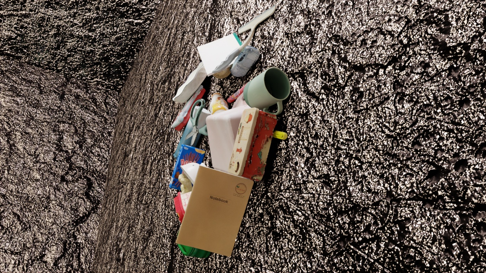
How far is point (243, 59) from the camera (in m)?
1.053
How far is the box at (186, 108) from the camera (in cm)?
134.2
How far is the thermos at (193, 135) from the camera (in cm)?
129.4
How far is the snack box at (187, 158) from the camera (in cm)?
122.2
